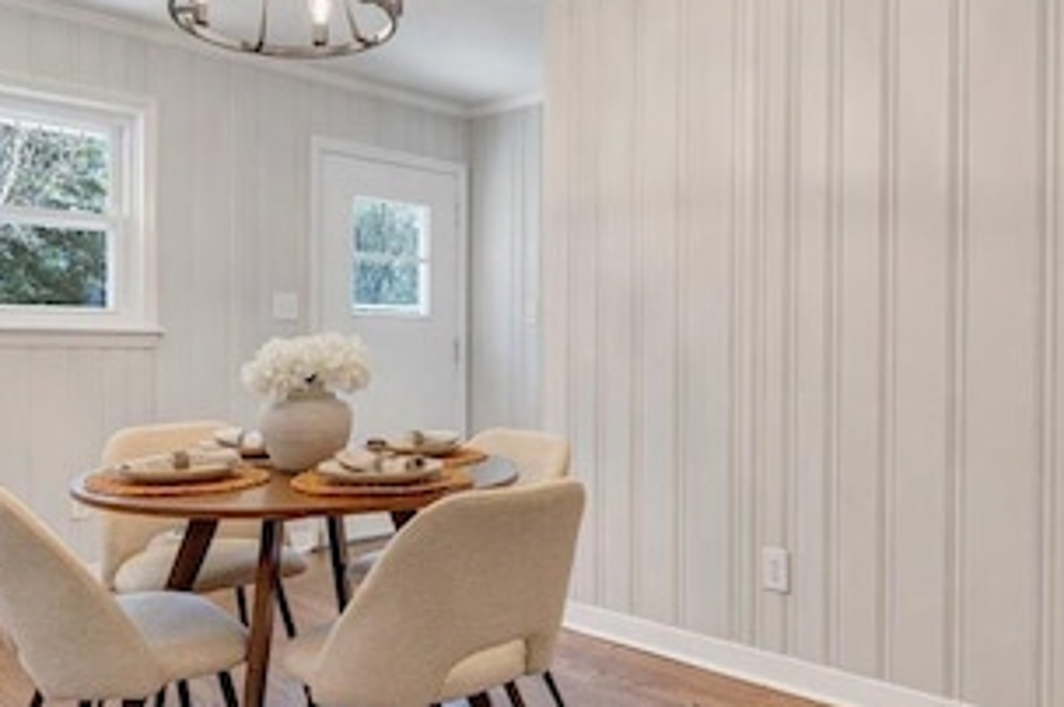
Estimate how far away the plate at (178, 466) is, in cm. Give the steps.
Endpoints: (116, 472), (243, 463)
True size ≈ 26.1 cm
Size in the image = √((243 - 116)² + (472 - 463)²) = 127 px
Focal length ≈ 950 px
Distance from the camera = focal length × true size / size in the image = 950 × 26.1 / 127 = 195.2 cm
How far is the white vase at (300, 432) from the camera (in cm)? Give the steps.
Endpoints: (260, 429), (353, 429)
True size ≈ 20.4 cm
Size in the image = 353 - 260 = 93 px
Distance from the camera = focal length × true size / size in the image = 950 × 20.4 / 93 = 208.4 cm
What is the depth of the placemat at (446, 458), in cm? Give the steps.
Endpoints: (378, 452), (471, 446)
True size ≈ 22.8 cm
Size in the image = √((471 - 378)² + (452 - 446)²) = 93 px
Distance from the camera = focal length × true size / size in the image = 950 × 22.8 / 93 = 232.9 cm
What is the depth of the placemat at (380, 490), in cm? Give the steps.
Endpoints: (290, 485), (471, 482)
True size ≈ 35.6 cm
Size in the image = √((471 - 290)² + (485 - 482)²) = 181 px
Distance from the camera = focal length × true size / size in the image = 950 × 35.6 / 181 = 186.9 cm
